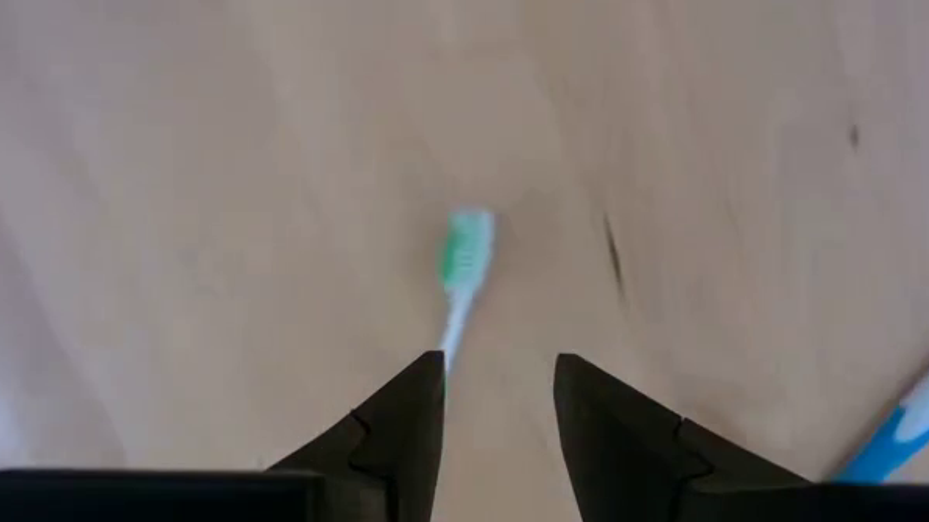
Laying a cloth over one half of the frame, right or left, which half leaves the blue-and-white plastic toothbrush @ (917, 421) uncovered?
left
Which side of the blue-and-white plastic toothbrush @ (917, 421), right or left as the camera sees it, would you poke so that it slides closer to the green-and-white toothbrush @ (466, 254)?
right
